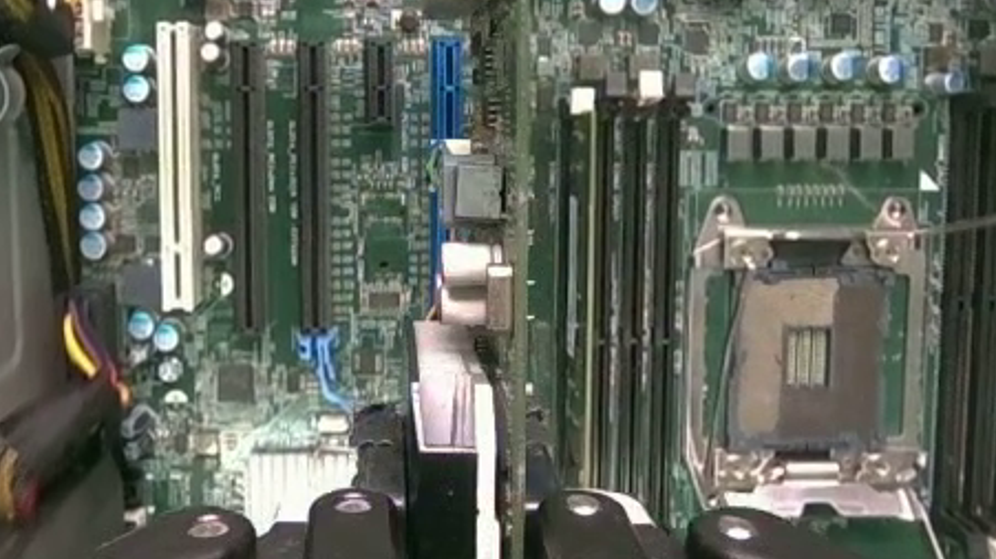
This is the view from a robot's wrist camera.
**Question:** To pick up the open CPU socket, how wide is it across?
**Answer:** 8 cm

